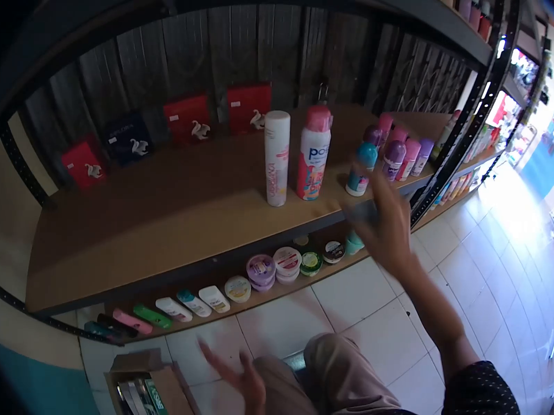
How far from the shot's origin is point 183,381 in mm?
504

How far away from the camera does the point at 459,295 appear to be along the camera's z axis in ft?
2.153

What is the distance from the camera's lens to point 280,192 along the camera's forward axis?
351 mm

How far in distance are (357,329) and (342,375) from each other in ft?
0.823

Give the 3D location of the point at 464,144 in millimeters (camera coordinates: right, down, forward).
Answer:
(548, -195, 424)

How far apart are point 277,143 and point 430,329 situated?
0.359 metres

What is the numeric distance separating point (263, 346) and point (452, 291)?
0.864 meters

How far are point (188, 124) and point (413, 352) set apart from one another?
0.986 meters

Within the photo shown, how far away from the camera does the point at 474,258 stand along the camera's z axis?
0.762m

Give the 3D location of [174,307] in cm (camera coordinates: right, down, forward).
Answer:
(-30.0, 28.2, 51.4)

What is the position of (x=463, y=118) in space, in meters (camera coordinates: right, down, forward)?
(0.438, -0.220, 0.326)

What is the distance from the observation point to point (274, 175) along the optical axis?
0.321m

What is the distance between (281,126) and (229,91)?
16.29 inches

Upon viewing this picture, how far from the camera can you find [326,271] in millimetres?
700

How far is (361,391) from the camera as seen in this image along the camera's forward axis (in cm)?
34.8

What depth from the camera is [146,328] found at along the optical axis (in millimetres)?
521

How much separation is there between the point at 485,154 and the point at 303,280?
111.8cm

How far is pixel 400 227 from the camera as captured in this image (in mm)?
203
